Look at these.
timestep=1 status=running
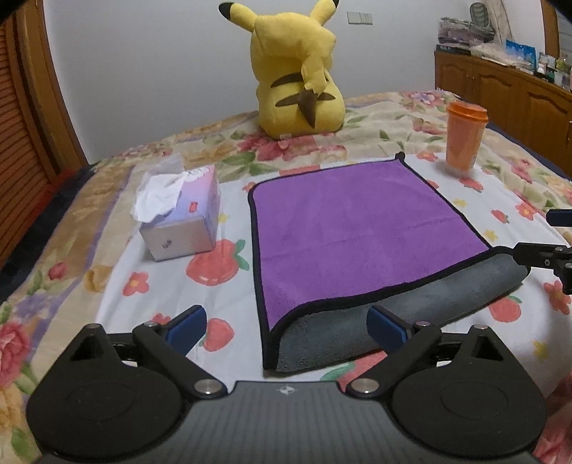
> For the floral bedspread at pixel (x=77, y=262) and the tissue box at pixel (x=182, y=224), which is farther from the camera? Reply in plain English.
Farther: the floral bedspread
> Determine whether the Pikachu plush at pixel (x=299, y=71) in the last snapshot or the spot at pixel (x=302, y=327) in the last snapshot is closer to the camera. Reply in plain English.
The spot at pixel (x=302, y=327) in the last snapshot, by the look of it.
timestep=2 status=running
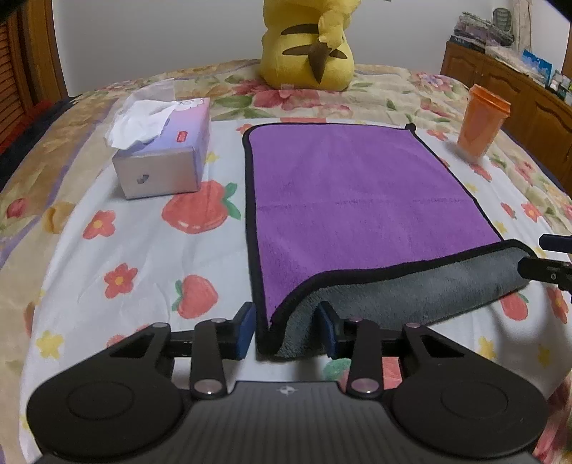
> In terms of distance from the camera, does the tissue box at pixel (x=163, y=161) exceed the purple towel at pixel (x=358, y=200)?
no
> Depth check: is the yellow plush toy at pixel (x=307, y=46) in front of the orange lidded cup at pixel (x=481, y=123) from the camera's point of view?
no
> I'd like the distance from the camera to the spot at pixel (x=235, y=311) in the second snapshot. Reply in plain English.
The depth is 7.3 in.
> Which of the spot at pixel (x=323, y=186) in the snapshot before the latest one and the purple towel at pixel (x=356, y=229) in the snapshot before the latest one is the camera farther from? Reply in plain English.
The spot at pixel (x=323, y=186) in the snapshot before the latest one, by depth.
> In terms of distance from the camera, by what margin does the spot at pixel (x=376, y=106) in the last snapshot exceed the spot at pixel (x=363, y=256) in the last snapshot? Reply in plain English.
The spot at pixel (x=376, y=106) in the last snapshot is 12.0 in farther back.
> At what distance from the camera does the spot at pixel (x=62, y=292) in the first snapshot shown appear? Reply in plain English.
Maybe 12.2 in.
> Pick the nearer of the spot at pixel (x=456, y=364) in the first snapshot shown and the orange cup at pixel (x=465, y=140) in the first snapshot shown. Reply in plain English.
Going with the spot at pixel (x=456, y=364) in the first snapshot shown.
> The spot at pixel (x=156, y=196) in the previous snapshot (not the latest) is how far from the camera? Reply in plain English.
Around 12.7 in.
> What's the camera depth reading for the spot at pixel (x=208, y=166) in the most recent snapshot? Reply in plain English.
Looks like 11.9 in.
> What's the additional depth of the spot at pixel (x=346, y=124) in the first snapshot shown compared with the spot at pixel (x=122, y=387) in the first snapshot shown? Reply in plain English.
About 25.9 in further away.
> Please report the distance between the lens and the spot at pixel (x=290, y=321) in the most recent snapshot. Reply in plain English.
The depth is 5.8 in.
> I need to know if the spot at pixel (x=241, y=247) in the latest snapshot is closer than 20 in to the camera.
yes
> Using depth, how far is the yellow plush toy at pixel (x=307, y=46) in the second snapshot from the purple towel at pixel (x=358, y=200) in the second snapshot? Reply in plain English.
It comes to 17.5 in.
